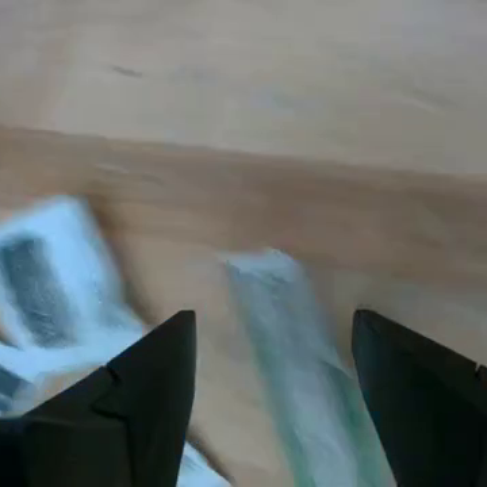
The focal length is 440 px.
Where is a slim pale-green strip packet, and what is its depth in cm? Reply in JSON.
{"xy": [303, 379], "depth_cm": 11.9}
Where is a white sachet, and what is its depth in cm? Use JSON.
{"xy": [35, 275], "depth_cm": 13.1}
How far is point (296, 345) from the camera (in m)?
0.117
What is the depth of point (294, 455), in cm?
12.8
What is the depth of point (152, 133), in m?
0.112
